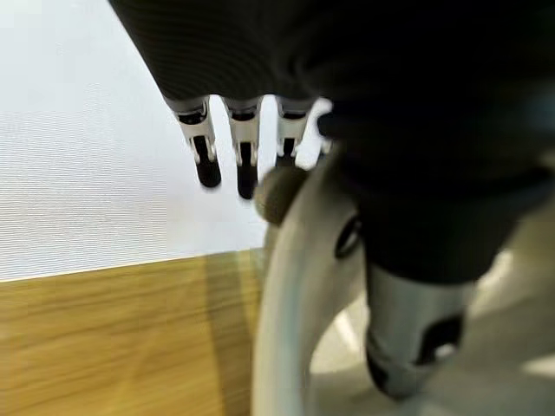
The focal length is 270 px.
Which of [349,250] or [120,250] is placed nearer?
[349,250]

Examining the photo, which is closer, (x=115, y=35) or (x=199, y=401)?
(x=199, y=401)

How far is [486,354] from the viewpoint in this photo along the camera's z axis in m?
0.13

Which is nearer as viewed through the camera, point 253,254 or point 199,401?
point 199,401

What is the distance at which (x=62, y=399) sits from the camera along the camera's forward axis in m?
0.09

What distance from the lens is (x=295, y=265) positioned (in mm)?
69

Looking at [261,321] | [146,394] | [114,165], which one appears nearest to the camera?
[261,321]

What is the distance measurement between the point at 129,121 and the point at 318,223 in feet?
0.40

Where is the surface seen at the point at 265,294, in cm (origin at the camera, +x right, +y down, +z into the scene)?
(-0.5, 1.8, 6.9)

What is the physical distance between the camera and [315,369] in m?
0.10

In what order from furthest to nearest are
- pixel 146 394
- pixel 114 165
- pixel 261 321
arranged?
pixel 114 165, pixel 146 394, pixel 261 321

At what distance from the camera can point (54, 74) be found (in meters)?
0.12

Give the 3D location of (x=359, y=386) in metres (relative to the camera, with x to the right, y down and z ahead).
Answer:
(0.028, 0.061, 0.101)

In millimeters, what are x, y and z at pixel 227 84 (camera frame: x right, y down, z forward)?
(-16, -40, 76)

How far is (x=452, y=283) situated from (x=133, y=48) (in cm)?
18.7

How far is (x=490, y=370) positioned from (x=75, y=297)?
17.9 cm

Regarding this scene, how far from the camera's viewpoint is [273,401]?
66 mm

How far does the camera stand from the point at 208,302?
0.400 feet

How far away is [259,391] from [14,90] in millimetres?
159

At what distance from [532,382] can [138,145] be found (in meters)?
0.21

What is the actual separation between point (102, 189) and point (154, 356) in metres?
0.08

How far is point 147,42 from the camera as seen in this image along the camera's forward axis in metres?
0.07

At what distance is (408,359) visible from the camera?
78mm
